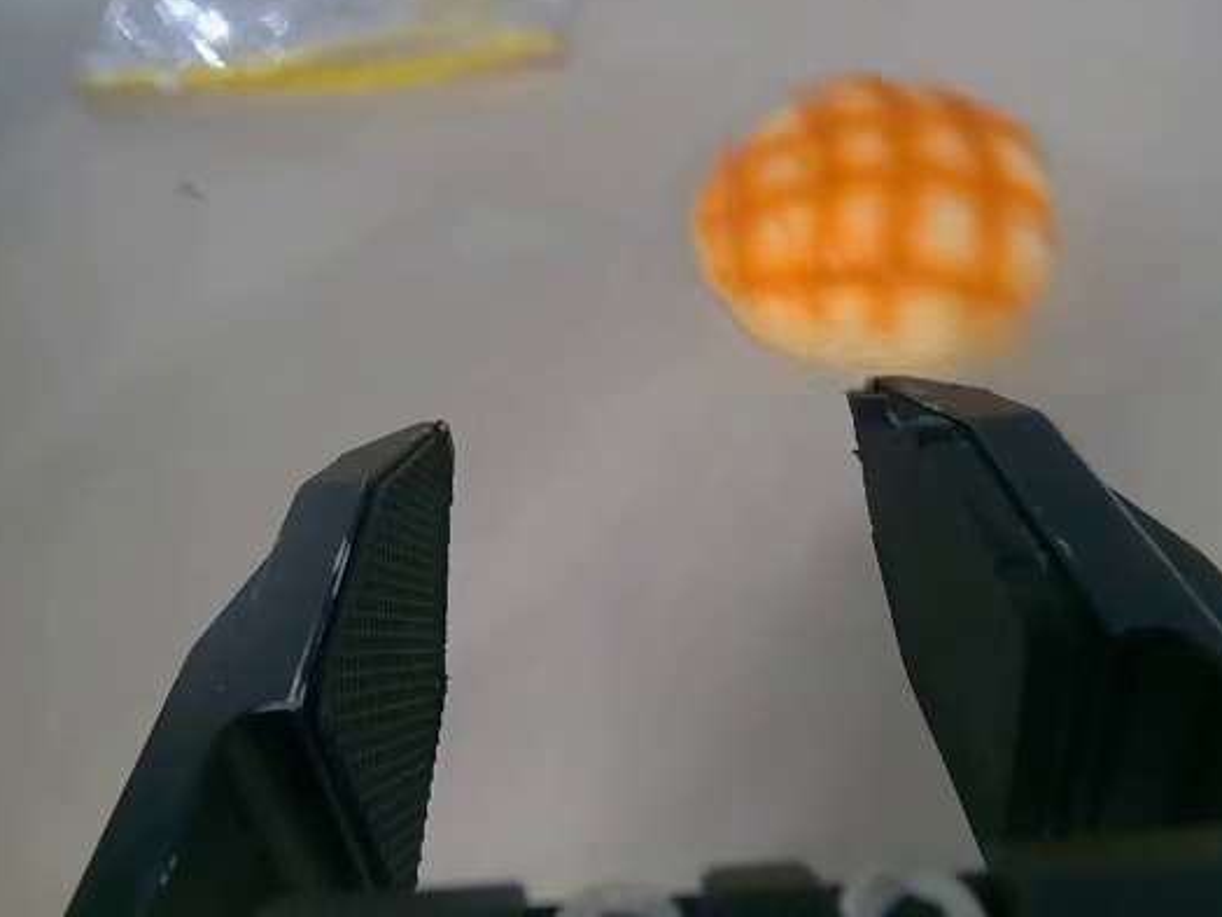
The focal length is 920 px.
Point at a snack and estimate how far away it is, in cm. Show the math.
Pixel: (873, 218)
Opposite edges: (698, 192), (1054, 256)
Size in pixels = √((1054 − 698)² + (256 − 192)²) = 362 px
Physical size ≈ 9.5 cm
Distance = focal length × physical size ÷ size in pixels = 920 × 9.5 ÷ 362 = 24.1 cm
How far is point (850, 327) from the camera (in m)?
0.233
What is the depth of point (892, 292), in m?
0.231
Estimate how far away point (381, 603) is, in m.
0.073
